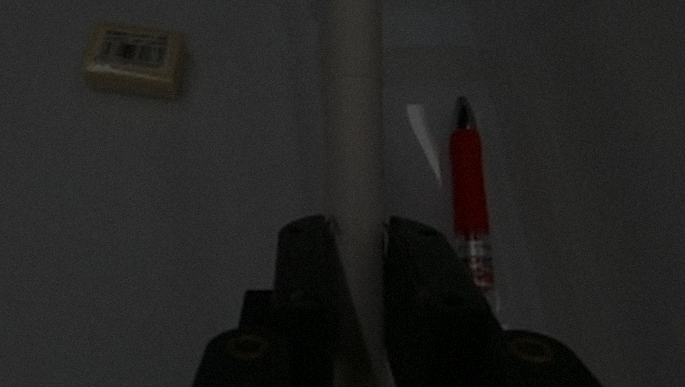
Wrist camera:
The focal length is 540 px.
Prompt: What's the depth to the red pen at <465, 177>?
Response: Approximately 0.194 meters.

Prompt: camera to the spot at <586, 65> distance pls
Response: Approximately 0.186 meters.

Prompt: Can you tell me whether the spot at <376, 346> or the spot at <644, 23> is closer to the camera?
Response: The spot at <376, 346>.

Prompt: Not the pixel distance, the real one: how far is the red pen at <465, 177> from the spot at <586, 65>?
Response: Approximately 0.053 meters.

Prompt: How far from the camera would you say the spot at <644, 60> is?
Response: Approximately 0.169 meters.

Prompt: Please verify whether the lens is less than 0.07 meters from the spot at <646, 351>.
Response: No.

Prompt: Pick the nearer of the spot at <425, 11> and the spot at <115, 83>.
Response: The spot at <115, 83>.

